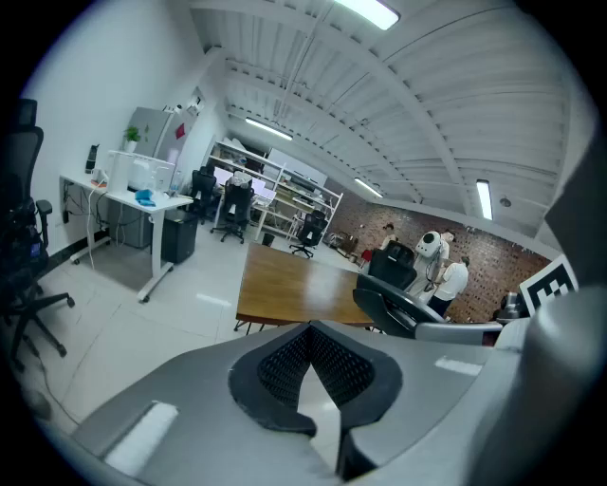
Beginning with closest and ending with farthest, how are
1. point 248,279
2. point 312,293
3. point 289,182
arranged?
point 248,279 → point 312,293 → point 289,182

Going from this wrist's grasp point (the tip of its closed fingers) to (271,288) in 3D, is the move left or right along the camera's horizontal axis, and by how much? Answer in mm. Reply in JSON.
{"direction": "left", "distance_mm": 122}

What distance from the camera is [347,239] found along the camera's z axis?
495.4cm

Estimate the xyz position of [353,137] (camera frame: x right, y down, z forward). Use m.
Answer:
(0.892, -1.967, 2.208)

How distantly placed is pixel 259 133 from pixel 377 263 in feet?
13.751

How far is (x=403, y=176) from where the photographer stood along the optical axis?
2668 mm

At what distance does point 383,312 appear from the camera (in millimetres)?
183

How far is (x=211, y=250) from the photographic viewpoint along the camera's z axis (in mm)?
1713

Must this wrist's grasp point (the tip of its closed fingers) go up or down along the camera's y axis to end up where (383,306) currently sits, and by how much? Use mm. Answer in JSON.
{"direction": "down", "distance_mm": 37}

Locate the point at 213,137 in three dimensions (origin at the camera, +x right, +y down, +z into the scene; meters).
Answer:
(-2.169, -2.542, 2.599)

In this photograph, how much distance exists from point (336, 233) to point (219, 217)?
421.8 cm

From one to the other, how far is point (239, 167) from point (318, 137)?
6.480 feet

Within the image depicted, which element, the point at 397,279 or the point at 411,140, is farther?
the point at 411,140

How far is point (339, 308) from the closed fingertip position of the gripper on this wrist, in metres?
0.477

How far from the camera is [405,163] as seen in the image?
2217mm

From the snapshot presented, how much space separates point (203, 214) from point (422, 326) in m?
3.449

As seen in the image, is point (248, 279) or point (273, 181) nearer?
point (248, 279)

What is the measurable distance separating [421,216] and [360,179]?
1.827m

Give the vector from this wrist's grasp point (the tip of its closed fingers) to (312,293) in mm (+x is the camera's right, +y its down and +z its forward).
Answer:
(22, 148, 444)

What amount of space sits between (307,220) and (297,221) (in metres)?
0.704

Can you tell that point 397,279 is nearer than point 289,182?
Yes

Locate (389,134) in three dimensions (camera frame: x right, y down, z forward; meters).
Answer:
(1.333, -1.730, 1.738)

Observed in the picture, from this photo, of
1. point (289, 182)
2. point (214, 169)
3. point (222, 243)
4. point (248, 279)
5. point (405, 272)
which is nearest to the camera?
point (248, 279)

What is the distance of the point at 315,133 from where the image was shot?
9.010 ft

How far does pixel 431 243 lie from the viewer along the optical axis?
159.5 centimetres

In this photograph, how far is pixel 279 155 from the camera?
14.086 feet

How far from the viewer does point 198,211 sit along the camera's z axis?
100.91 inches
